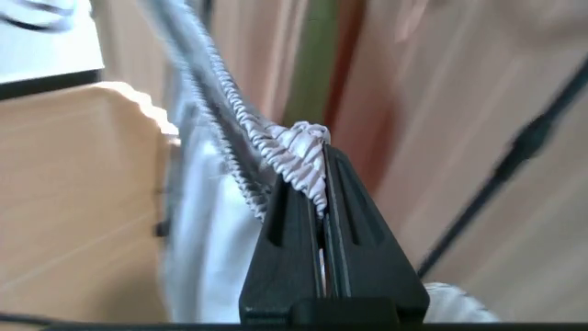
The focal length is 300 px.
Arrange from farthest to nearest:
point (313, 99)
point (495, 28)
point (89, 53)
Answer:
point (89, 53), point (313, 99), point (495, 28)

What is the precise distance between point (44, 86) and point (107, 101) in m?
0.346

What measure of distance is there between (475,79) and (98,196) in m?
1.235

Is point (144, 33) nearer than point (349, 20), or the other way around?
point (349, 20)

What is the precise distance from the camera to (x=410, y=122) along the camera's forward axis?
0.706 metres

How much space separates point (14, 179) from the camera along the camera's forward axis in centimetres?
110.7

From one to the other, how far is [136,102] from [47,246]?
706 millimetres

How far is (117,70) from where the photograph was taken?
1.313m

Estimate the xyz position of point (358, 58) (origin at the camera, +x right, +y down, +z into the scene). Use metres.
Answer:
(0.153, -0.250, 0.685)

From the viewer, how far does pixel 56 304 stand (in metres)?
0.826

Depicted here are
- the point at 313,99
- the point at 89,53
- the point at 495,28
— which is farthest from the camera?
the point at 89,53

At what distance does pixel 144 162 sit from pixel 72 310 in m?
0.597

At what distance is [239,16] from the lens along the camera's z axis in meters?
0.775

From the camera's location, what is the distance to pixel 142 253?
3.175 feet

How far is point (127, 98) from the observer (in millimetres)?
1431

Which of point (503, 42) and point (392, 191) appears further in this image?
point (392, 191)

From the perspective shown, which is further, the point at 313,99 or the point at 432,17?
the point at 313,99

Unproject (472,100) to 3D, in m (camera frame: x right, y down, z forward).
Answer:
(0.370, -0.135, 0.606)

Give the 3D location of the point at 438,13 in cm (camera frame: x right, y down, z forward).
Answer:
(27.8, -29.2, 56.1)

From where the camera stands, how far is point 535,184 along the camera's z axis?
618 mm

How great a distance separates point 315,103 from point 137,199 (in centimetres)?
77.2

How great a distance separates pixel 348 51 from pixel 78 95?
1.483m

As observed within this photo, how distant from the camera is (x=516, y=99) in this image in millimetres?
560
